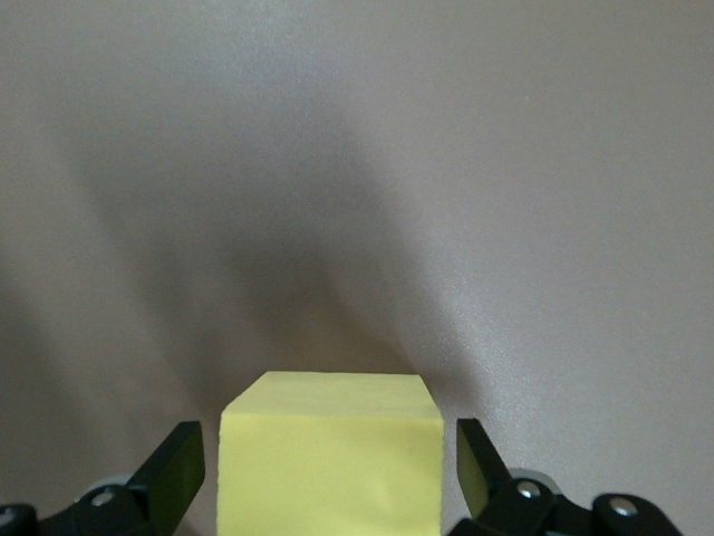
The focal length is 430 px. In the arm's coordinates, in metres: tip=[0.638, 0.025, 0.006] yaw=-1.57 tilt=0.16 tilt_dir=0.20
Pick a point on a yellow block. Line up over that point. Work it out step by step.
Yellow block: at (330, 452)
Going straight down, the gripper lands at: (331, 427)
Offset right in the image ≈ 0.004 m
Offset up in the image ≈ 0.010 m, ignoring height (the point only appears below the landing spot because of the viewpoint)
Image right, in the arm's axes = (cos(yaw), sin(yaw)) = (cos(-1.57), sin(-1.57)) = (0.001, -1.000)
Image up, in the arm's axes = (-sin(yaw), cos(yaw)) = (1.000, 0.001)
Move = offset right · image right + offset up · image up = 0.004 · (0.001, -1.000) + 0.010 · (1.000, 0.001) = (0.010, -0.004) m
New position = tip + move = (0.638, 0.025) + (0.010, -0.004) = (0.648, 0.021) m
Length of the move = √(0.010² + (-0.004)²) = 0.011 m
Lined up before the move (within 0.02 m)? 0.011 < 0.02, so yes
